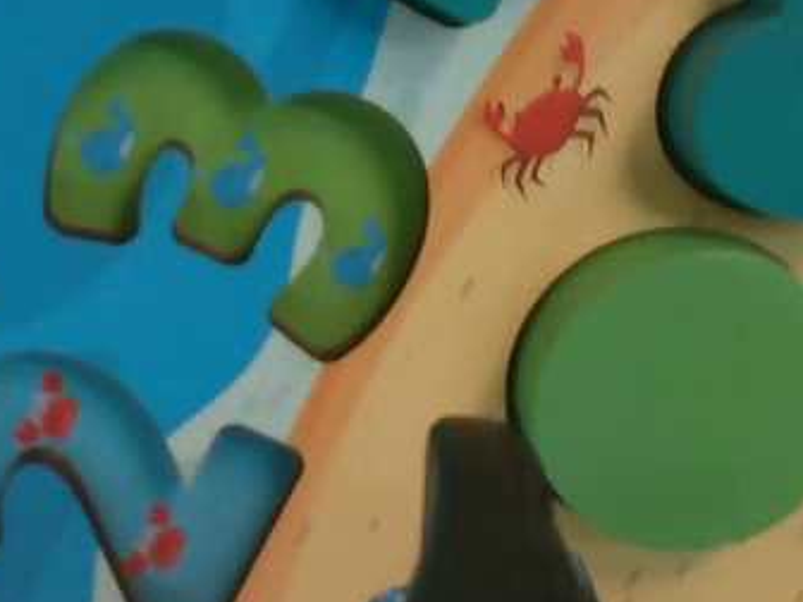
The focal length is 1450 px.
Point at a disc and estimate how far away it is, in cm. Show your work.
Location: (679, 385)
Opposite edges: (607, 248), (764, 529)
Span in pixels = sqrt((764 - 607)**2 + (529 - 248)**2) = 322 px
Actual span ~ 3.6 cm
Depth = focal length * actual span / span in pixels = 1450 * 3.6 / 322 = 16.2 cm
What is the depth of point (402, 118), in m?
0.155
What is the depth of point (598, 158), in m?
0.156
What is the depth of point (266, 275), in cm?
16.0
